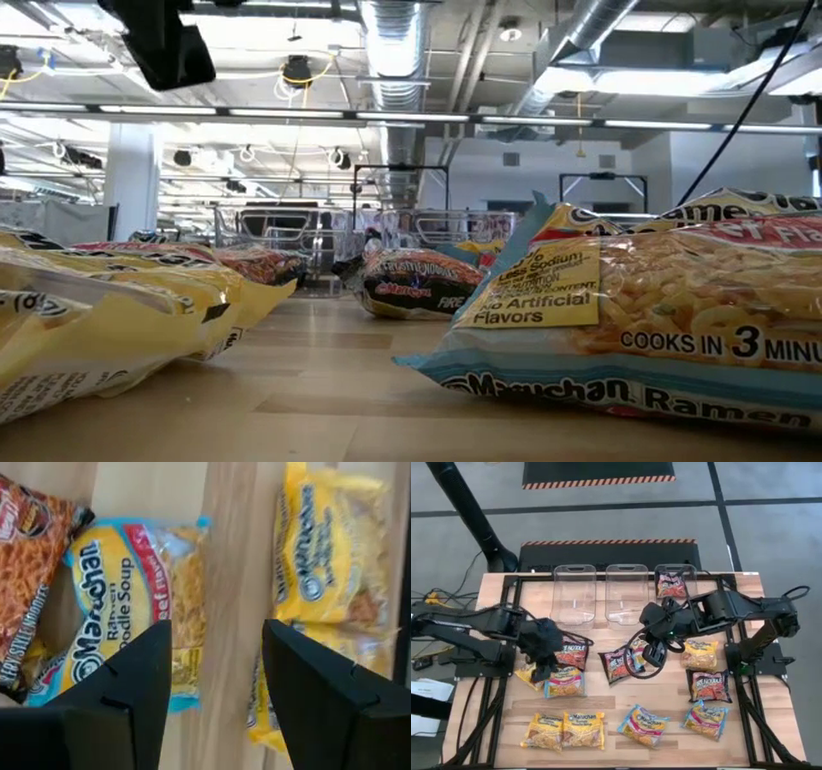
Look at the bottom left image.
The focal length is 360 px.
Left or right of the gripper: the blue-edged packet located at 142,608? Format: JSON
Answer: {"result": "left"}
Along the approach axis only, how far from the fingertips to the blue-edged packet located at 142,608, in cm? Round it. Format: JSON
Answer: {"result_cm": 11}
